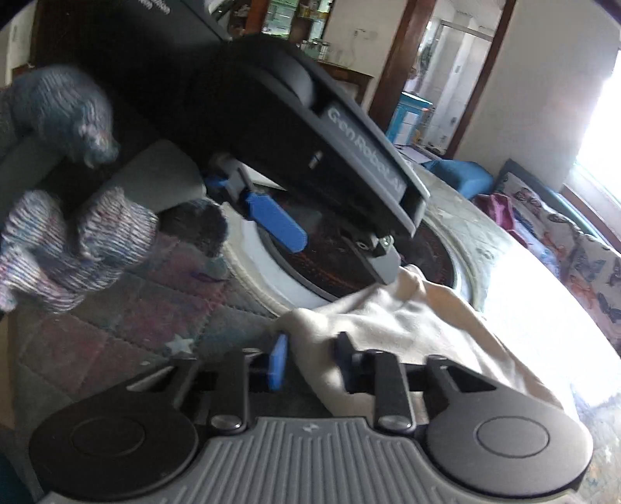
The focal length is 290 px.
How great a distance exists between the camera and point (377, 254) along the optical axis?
0.131 meters

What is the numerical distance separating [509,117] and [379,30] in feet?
4.387

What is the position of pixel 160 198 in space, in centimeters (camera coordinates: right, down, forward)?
(-5.5, -2.6, 9.3)

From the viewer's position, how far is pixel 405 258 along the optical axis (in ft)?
0.993

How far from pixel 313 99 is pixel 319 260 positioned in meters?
0.195

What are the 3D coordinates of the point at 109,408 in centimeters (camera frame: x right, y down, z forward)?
(-4.8, 3.3, 5.0)

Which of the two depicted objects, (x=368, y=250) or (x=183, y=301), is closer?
(x=368, y=250)

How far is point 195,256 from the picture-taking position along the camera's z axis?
220 mm

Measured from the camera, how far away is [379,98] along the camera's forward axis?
2.128 meters

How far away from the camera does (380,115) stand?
89.15 inches

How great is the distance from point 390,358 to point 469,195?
57.65 inches

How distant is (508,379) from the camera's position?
18.0 cm

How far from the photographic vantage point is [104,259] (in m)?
0.075

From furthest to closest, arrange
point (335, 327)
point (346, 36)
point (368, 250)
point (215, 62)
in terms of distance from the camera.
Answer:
point (346, 36) → point (335, 327) → point (368, 250) → point (215, 62)

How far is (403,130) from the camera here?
3.021 m

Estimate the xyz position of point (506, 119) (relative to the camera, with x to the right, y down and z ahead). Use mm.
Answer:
(1299, -997, 1388)

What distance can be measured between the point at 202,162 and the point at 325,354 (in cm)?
11.7

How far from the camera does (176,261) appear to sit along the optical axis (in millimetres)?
210

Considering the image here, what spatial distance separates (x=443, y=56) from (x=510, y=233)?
3.497 m

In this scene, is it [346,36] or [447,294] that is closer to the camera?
[447,294]

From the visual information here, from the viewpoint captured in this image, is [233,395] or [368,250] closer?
[233,395]

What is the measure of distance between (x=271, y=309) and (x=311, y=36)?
3.648 meters

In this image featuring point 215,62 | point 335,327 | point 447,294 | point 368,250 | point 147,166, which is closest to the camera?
point 215,62
